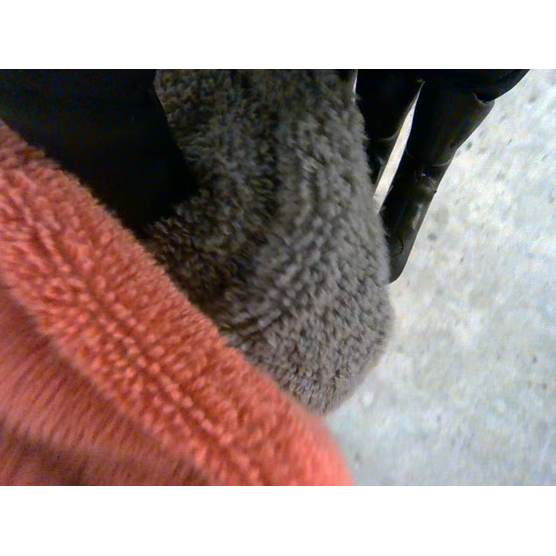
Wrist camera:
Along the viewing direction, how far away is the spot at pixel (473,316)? 48.8 cm
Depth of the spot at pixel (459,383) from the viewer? 48.8 cm
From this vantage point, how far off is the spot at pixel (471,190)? 48.9 cm
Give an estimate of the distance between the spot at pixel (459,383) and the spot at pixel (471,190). 27.8 cm
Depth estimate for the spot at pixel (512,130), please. 48.7 cm
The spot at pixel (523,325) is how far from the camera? 48.4 cm
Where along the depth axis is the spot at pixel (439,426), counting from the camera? 48.9 cm
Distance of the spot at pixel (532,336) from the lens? 48.3 cm
